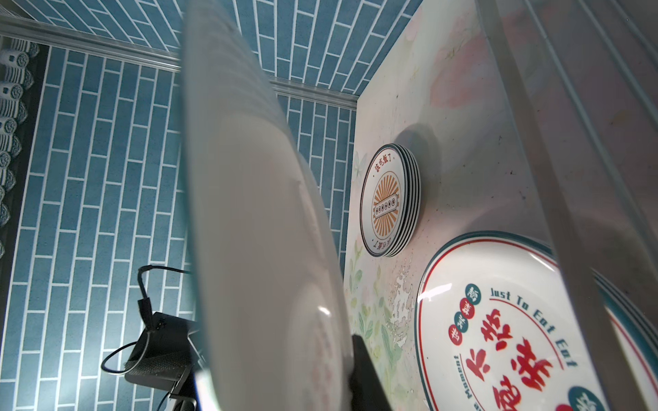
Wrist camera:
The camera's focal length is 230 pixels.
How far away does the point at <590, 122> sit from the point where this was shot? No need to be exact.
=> roughly 16 cm
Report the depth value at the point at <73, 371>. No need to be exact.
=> roughly 58 cm
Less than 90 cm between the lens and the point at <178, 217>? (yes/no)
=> yes
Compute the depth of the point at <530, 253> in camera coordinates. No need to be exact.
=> roughly 16 cm
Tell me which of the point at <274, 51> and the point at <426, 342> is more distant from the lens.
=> the point at <274, 51>
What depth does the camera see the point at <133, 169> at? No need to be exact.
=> roughly 63 cm
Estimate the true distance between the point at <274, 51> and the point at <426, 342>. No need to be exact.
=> roughly 69 cm
